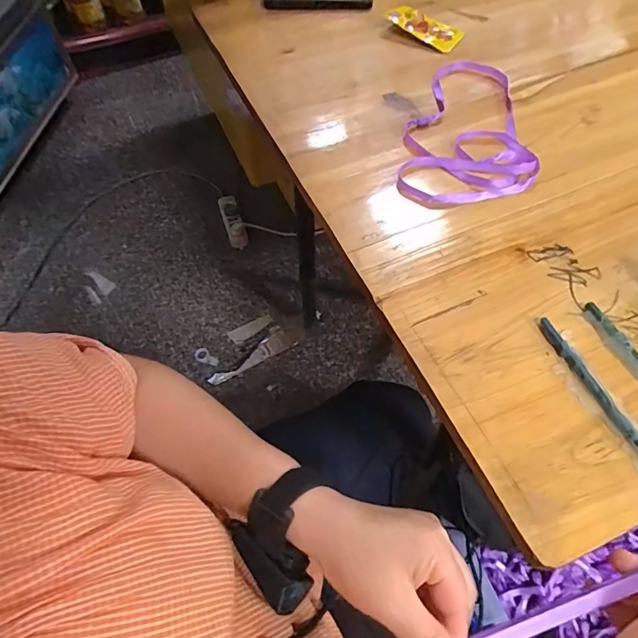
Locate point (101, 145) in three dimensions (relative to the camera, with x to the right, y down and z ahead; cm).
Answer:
(-88.8, -70.8, 194.8)

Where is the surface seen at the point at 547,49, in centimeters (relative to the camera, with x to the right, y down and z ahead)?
(31.1, -36.8, 65.1)

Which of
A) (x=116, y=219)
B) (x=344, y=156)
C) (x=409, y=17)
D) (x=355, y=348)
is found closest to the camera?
(x=344, y=156)

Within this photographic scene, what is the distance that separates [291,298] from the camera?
1.35 m

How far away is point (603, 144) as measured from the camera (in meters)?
0.54

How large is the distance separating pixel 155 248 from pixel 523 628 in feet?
4.63

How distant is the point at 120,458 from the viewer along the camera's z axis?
1.086 ft

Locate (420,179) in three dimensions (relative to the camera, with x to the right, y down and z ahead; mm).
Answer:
(107, -146, 502)

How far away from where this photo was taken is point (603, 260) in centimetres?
44.9

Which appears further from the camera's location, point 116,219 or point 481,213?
point 116,219

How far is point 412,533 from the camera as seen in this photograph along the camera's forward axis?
306 millimetres

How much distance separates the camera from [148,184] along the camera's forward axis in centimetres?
167.4

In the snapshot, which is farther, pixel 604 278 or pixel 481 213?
pixel 481 213

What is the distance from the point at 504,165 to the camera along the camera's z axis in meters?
0.51

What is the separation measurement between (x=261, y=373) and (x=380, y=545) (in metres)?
0.94

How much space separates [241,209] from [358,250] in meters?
1.11

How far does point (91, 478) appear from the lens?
282 millimetres

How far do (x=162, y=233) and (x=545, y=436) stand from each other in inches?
56.98

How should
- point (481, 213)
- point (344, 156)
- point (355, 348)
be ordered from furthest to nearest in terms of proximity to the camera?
point (355, 348) > point (344, 156) > point (481, 213)

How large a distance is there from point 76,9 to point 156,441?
8.440 feet

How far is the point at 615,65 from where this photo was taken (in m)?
0.63

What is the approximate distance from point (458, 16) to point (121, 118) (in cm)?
185.5

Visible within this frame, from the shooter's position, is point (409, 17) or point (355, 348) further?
point (355, 348)
